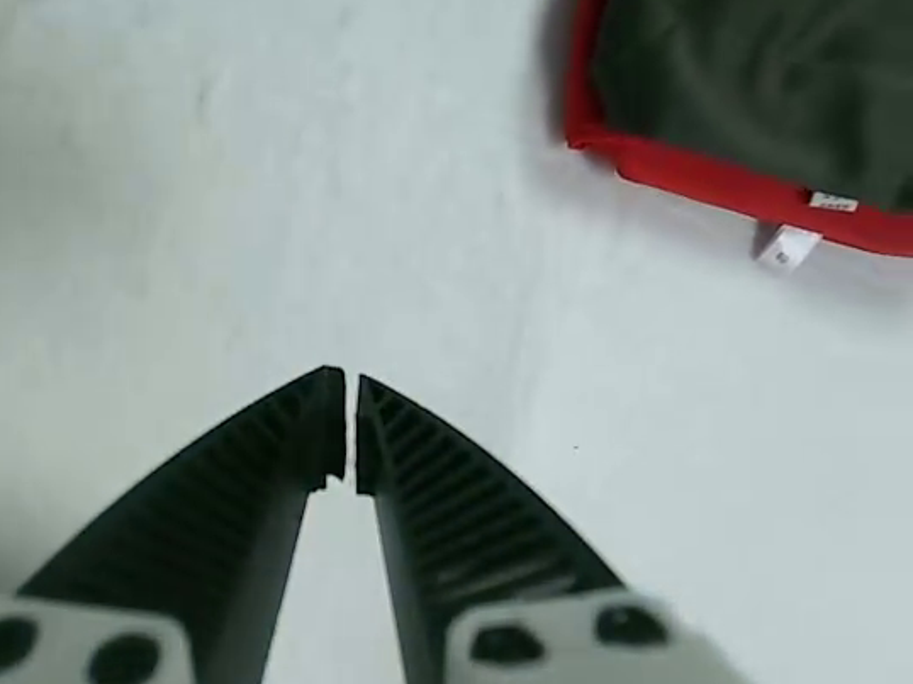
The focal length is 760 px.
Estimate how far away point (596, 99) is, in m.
0.240
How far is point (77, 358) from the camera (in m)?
0.227
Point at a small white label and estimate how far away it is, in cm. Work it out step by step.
Pixel: (789, 245)
Opposite edges: (774, 269), (803, 229)
Size in the image = √((803 − 774)² + (269 − 229)²) = 49 px
Physical size ≈ 1.7 cm
Depth = focal length × physical size / size in the image = 760 × 1.7 / 49 = 26.4 cm
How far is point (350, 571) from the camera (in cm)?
23.6
